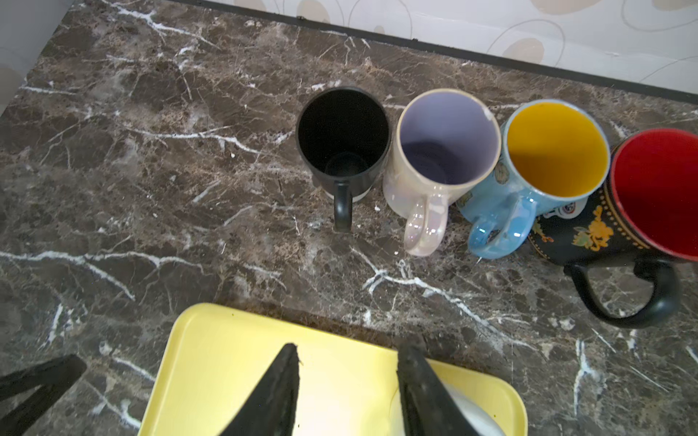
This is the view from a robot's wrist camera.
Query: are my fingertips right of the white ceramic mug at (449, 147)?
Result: no
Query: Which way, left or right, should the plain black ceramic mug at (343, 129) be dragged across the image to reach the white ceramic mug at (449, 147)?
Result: right
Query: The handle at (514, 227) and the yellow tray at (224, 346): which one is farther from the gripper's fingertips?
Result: yellow tray
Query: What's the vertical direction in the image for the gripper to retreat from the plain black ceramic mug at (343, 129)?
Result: down
